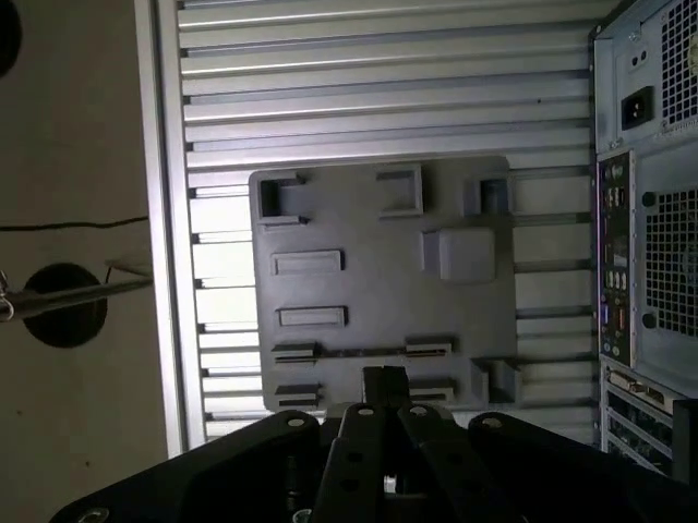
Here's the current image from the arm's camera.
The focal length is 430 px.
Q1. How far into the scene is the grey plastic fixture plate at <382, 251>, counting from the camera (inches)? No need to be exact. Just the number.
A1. 14

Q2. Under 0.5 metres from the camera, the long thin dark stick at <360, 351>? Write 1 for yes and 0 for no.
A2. 1

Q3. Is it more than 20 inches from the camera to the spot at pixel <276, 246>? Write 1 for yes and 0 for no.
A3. 0

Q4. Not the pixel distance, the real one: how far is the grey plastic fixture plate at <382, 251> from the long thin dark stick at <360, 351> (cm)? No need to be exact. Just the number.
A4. 9

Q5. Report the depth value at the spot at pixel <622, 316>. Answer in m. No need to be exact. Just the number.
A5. 0.32

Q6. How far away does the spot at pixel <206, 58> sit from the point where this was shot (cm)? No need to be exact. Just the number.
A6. 36

